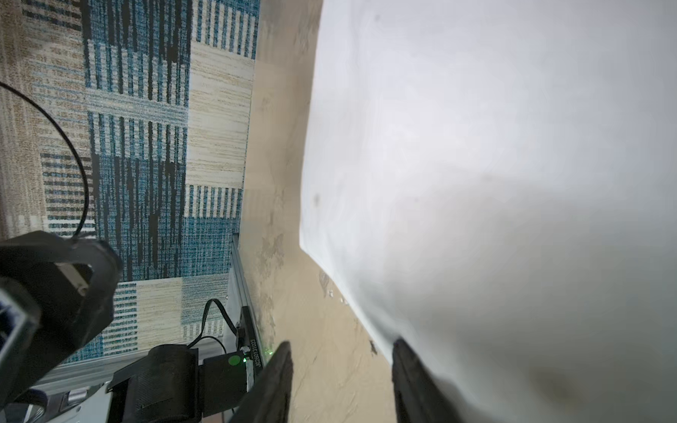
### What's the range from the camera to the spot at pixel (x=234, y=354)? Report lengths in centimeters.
35.9 centimeters.

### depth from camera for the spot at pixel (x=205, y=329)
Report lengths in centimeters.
67.3 centimeters.

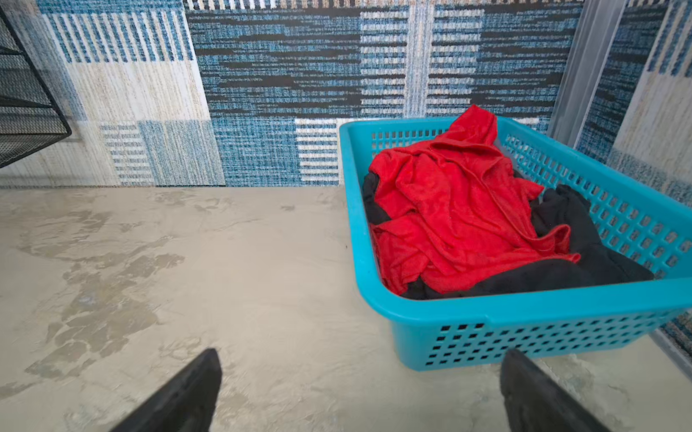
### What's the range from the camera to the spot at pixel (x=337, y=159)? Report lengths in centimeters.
49.9 centimeters.

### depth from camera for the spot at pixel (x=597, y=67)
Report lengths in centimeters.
36.3 centimeters.

